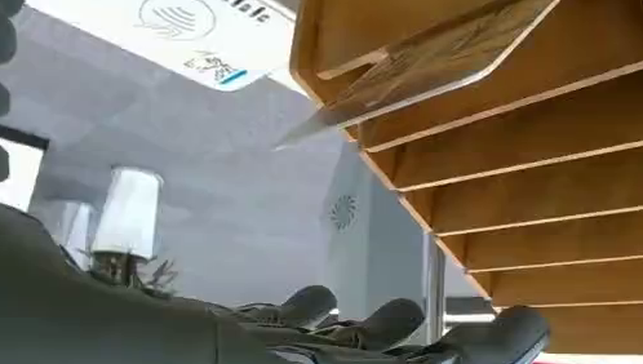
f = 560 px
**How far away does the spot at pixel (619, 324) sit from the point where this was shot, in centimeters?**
21.9 centimeters.

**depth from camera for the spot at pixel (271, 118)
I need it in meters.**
2.178 meters.

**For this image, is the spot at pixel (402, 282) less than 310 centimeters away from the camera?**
Yes.

